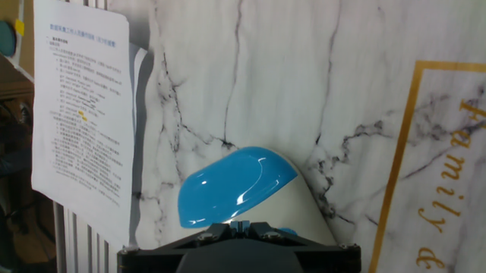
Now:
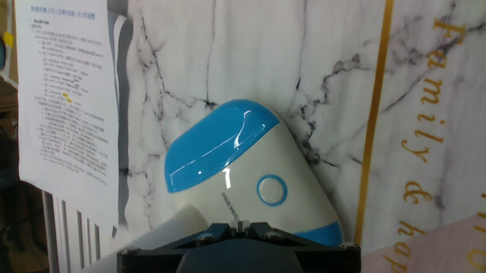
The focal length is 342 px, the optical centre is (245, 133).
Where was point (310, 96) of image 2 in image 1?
[329, 152]
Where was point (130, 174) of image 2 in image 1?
[142, 198]
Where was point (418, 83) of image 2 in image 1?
[439, 157]
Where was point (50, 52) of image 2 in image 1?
[67, 70]
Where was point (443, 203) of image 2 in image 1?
[455, 272]
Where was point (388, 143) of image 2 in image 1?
[405, 210]
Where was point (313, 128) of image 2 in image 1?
[330, 183]
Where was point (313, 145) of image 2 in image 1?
[329, 200]
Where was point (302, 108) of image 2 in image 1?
[320, 162]
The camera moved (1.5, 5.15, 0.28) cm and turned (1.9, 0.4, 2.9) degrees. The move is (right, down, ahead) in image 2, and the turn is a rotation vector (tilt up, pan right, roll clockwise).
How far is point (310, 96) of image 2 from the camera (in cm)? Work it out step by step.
In image 1: (329, 152)
Lens distortion: small
Corrected for the turn = (329, 152) rotated by (-1.9, -0.4, -2.9) degrees = (328, 159)
Parallax in y = 159 − 96 = 63 px
Pixels from centre = 159 − 133 = 26 px
Depth = (focal length × move down − pixels from centre × move ahead) / parallax = (342 × 5.15 − 26 × 0.28) / 63 = (1761.3 − 7.28) / 63 = 1754.02 / 63 = 27.8 cm
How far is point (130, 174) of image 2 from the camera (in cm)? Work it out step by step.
In image 1: (142, 198)
Lens distortion: small
Corrected for the turn = (142, 198) rotated by (-1.9, -0.4, -2.9) degrees = (142, 215)
Parallax in y = 215 − 174 = 41 px
Pixels from centre = 215 − 133 = 82 px
Depth = (focal length × move down − pixels from centre × move ahead) / parallax = (342 × 5.15 − 82 × 0.28) / 41 = (1761.3 − 22.96) / 41 = 1738.34 / 41 = 42.4 cm
